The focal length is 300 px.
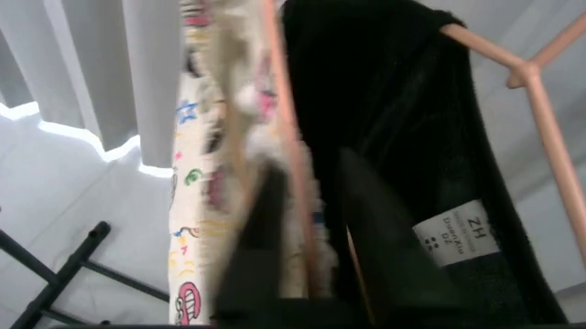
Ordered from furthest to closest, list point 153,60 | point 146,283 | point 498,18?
point 146,283, point 153,60, point 498,18

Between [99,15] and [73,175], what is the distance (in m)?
0.618

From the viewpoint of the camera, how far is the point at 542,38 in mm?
410

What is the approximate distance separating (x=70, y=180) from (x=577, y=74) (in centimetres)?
136.9

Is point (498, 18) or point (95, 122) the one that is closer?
point (498, 18)

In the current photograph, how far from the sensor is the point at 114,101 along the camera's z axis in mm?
941

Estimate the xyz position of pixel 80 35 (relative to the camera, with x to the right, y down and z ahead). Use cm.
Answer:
(-54.7, -33.7, 75.4)

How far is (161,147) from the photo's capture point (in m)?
1.028

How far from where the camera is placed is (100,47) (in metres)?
0.784

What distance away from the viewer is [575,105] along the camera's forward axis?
0.447 m

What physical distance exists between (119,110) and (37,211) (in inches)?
16.92

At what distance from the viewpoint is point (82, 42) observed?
2.523ft

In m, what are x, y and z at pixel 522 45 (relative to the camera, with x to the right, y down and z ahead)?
(0.339, -0.174, 0.422)

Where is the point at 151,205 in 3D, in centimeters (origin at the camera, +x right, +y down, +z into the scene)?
(-51.0, 15.0, 107.6)

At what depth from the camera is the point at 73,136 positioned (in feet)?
3.669

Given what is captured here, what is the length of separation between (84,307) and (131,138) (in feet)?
1.868

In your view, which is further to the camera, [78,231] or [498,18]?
[78,231]

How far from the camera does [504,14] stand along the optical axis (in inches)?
15.91

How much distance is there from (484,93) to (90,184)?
47.67 inches

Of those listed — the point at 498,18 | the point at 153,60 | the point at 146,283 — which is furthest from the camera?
the point at 146,283

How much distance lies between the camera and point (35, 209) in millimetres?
958

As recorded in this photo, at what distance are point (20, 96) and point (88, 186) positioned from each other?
17.23 inches

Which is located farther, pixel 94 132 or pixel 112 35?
pixel 94 132
